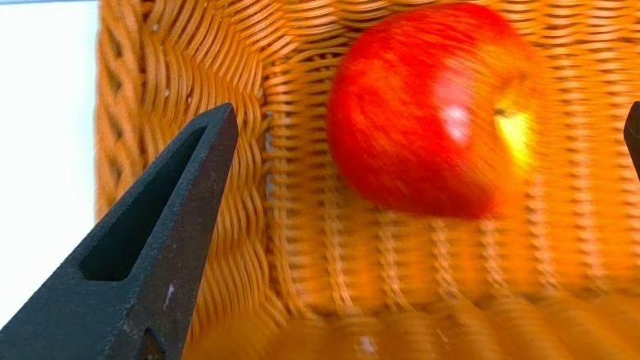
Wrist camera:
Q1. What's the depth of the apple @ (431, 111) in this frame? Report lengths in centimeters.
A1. 16cm

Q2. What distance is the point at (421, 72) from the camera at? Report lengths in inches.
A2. 6in

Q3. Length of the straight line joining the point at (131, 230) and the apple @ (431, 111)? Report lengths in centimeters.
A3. 10cm

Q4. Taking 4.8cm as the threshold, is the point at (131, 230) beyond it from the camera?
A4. yes

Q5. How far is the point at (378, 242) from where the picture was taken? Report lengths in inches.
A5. 9in

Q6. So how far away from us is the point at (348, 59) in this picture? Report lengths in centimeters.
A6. 19cm

